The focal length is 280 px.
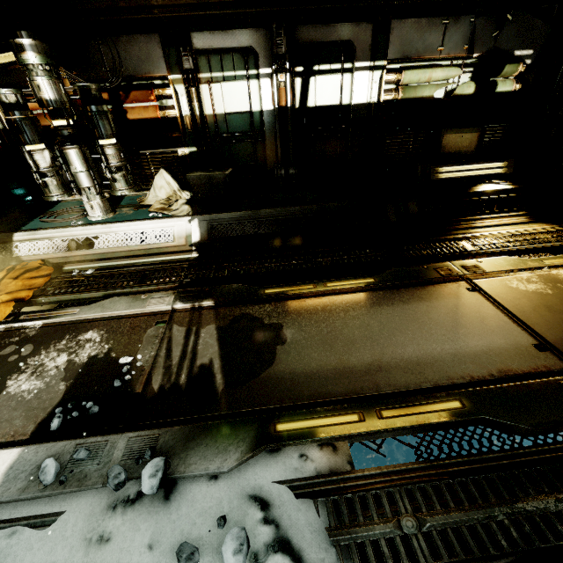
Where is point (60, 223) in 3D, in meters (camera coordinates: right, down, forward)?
(-3.81, -1.01, 4.84)

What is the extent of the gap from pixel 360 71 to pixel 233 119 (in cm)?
259

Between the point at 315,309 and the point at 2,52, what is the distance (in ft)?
19.8

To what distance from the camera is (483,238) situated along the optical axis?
4.33 meters

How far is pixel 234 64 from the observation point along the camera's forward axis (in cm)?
516

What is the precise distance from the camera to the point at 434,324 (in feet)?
9.36

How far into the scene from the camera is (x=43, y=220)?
4910 millimetres

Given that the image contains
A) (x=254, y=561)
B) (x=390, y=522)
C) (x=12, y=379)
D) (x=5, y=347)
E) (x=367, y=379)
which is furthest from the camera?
(x=5, y=347)

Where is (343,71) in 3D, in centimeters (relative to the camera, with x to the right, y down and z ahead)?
(119, -401, 538)

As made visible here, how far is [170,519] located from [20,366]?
2257mm

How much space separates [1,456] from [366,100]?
280 inches

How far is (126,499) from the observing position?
5.36 ft

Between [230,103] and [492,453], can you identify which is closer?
[492,453]

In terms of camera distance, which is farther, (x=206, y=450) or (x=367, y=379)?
(x=367, y=379)

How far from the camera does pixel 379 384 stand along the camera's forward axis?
7.54 ft

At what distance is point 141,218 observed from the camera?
4781 mm

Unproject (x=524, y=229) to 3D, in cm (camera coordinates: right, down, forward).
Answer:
(395, -85, 457)

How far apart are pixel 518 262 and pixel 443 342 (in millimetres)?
2028

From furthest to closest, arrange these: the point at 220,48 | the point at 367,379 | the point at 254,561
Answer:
the point at 220,48
the point at 367,379
the point at 254,561

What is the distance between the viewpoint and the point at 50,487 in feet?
5.80

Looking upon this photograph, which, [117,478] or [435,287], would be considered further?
[435,287]

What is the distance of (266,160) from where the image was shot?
6.07 meters

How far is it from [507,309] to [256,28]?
5.81 m
